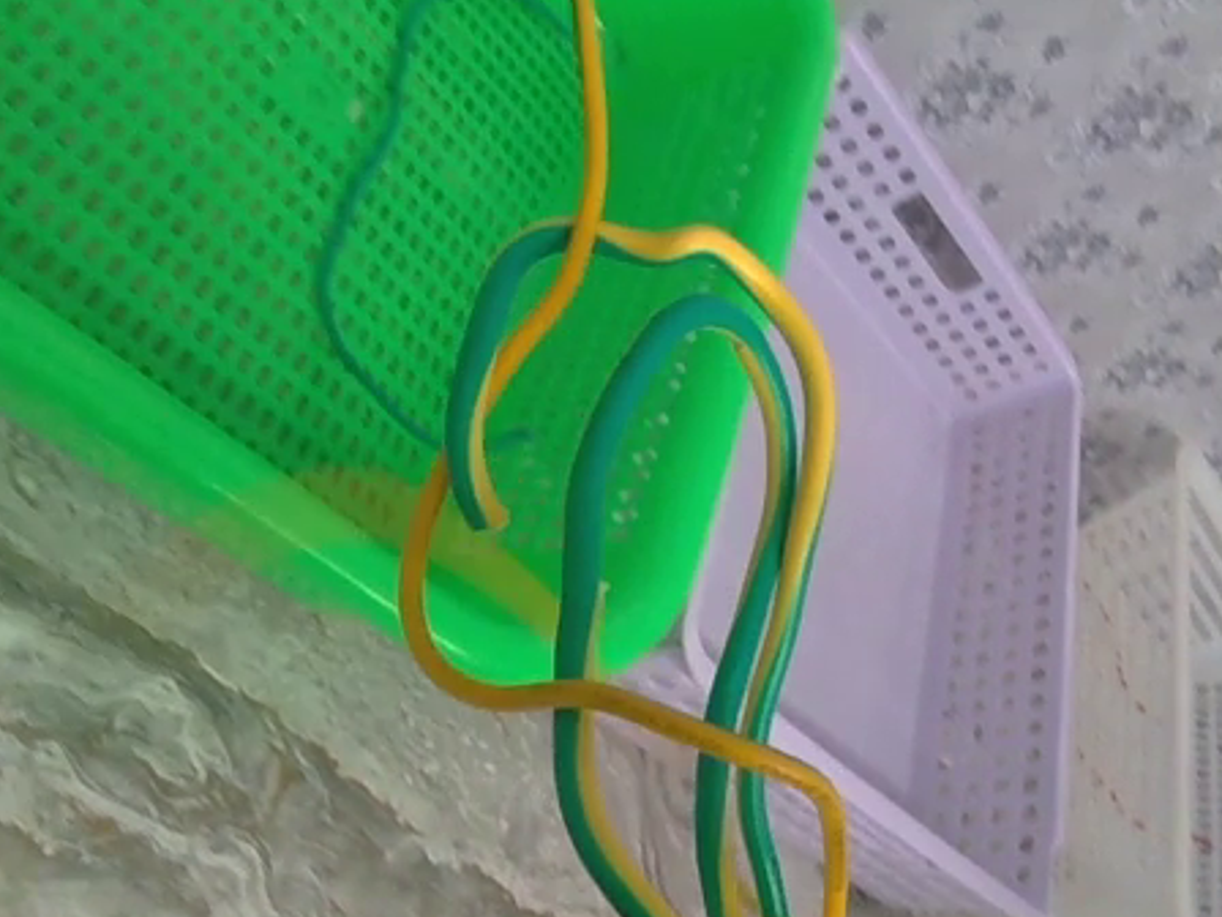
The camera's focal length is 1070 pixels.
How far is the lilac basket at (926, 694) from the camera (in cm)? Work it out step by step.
Actual size ≈ 35.7 cm
Opposite edges: (914, 908), (941, 166)
Apparent size = √((941 − 914)² + (908 − 166)²) = 742 px
Depth = focal length × actual size / apparent size = 1070 × 35.7 / 742 = 51.5 cm
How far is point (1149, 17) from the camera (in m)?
0.487
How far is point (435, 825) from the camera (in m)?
0.333
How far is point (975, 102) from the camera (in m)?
0.539
